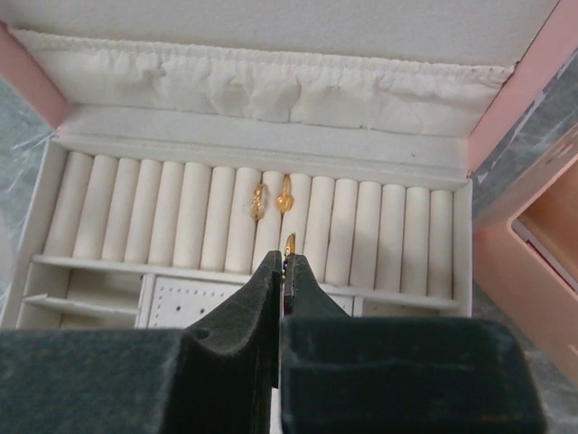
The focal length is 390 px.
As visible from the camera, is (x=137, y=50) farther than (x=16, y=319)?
No

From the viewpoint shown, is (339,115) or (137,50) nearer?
(137,50)

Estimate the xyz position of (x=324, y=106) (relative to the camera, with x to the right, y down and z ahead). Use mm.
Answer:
(17, -53, 188)

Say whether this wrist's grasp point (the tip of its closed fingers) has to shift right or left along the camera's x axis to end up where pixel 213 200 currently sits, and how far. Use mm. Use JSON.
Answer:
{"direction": "left", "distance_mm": 41}

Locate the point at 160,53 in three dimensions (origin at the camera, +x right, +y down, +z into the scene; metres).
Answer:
(-0.057, -0.072, 0.174)

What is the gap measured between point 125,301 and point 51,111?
0.107m

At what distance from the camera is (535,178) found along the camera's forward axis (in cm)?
22.2

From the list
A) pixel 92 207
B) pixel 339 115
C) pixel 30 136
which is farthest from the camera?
pixel 30 136

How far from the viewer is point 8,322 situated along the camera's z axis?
7.68 inches

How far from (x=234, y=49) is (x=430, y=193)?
0.416 ft

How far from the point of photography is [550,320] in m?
0.214

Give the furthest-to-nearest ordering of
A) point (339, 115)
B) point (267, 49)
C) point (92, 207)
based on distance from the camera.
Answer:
1. point (92, 207)
2. point (339, 115)
3. point (267, 49)

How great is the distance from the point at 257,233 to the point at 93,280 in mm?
96

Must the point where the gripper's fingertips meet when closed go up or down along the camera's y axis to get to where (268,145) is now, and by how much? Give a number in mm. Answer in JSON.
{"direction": "up", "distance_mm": 56}

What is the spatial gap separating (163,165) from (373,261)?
0.421ft

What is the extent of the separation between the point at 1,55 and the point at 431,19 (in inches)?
7.12

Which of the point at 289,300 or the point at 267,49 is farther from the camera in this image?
the point at 267,49

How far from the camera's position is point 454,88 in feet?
0.556

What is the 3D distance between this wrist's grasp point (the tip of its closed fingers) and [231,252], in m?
0.068

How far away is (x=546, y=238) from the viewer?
0.266 m

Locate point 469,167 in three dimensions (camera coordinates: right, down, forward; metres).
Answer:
(0.094, -0.026, 0.201)

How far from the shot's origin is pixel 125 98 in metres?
0.205

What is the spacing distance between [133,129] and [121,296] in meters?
0.090

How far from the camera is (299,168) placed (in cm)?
21.3

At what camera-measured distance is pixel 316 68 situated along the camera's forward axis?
6.67 inches

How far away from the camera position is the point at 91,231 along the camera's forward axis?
0.215 m

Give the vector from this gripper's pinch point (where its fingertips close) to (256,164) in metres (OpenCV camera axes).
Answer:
(-0.017, -0.047, 0.064)
